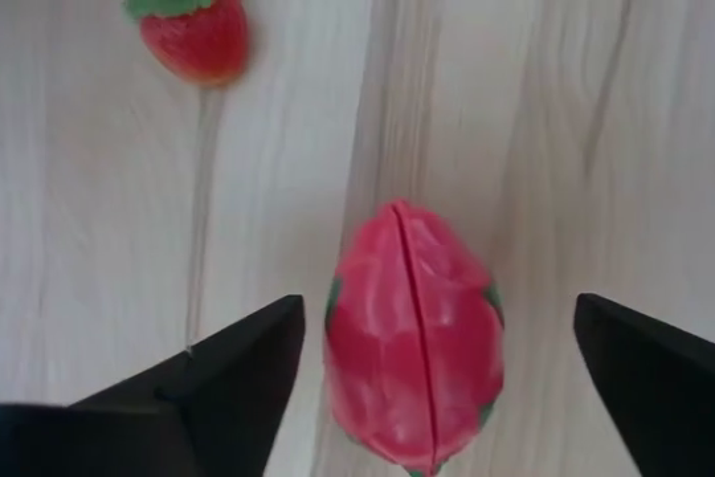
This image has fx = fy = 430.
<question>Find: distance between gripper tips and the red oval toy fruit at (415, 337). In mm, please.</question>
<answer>24 millimeters</answer>
